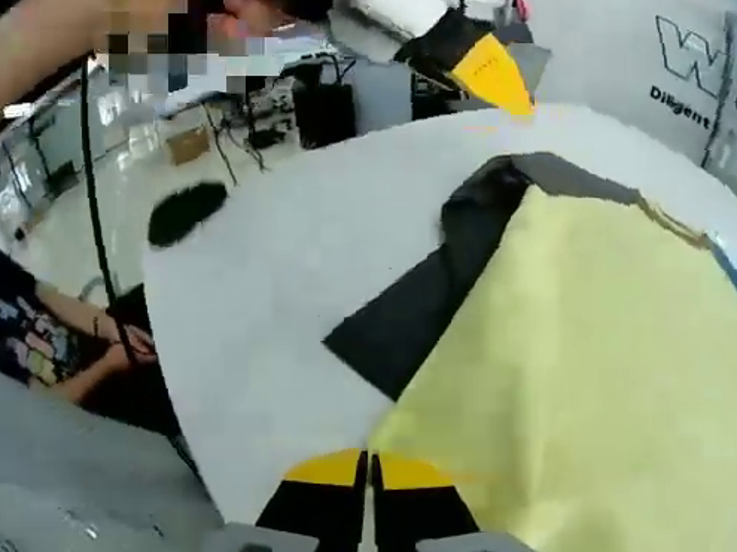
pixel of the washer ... Not in view.
the sleeve seen at <428, 293> depth estimate ... 19.0 cm.
table pixel ... <255, 278>
